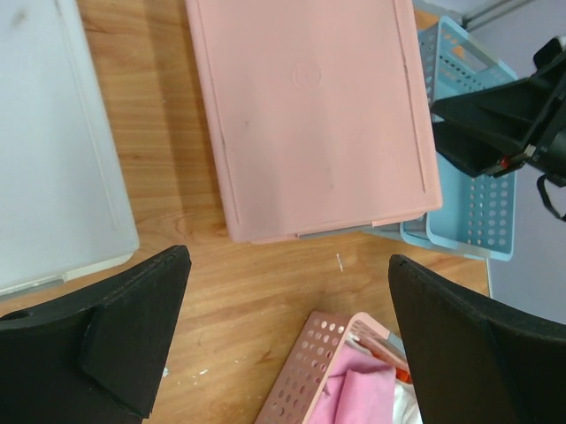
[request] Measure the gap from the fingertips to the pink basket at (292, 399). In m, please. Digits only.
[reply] 0.281
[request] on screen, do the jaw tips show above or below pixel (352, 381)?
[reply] above
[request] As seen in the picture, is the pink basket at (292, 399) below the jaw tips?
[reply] yes
